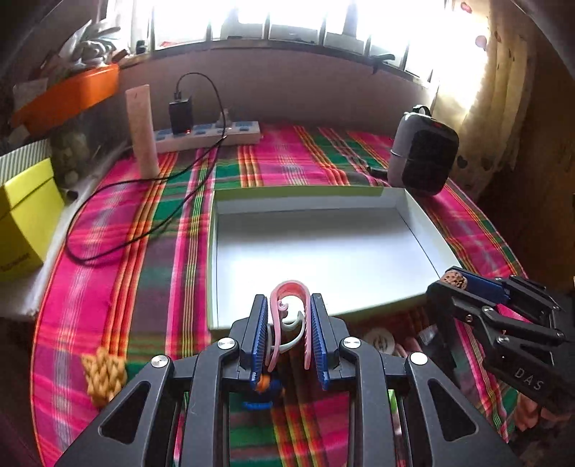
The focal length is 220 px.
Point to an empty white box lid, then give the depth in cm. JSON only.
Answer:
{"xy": [316, 251], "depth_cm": 21.9}

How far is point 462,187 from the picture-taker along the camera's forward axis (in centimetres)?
64.6

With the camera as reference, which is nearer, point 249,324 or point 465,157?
point 249,324

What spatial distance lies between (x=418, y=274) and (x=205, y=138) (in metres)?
0.396

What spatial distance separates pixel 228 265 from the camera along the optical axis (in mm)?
197

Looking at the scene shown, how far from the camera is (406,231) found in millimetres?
256

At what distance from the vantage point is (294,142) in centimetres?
40.4

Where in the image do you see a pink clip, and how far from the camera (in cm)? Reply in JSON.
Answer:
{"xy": [291, 290], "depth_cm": 12.0}

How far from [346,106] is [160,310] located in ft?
2.042

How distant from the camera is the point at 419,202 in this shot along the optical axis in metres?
0.310

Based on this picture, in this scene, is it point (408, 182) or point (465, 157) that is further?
point (465, 157)

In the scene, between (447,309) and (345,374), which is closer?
(345,374)

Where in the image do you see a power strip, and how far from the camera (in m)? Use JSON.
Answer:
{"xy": [208, 136], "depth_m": 0.351}

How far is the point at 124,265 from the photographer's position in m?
0.183

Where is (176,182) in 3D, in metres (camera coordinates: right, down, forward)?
(-0.159, -0.088, 0.282)

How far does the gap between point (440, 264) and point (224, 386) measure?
24.4 centimetres

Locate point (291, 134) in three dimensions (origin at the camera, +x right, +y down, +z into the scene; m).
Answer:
(0.010, -0.235, 0.436)

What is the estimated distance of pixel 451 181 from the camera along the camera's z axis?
416mm

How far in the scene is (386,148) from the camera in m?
0.466

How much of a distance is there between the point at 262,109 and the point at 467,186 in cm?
80.1
